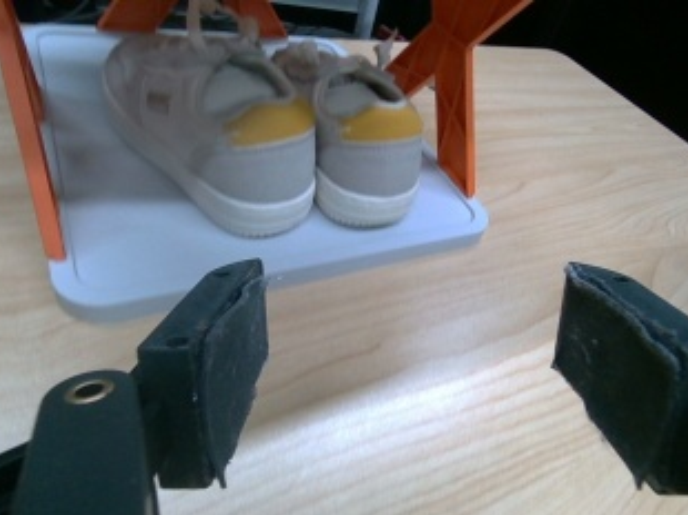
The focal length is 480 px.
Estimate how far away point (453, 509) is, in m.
0.190
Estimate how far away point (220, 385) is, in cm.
7.3
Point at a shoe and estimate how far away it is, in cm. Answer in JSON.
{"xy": [211, 114], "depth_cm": 22.3}
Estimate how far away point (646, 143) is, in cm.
49.1
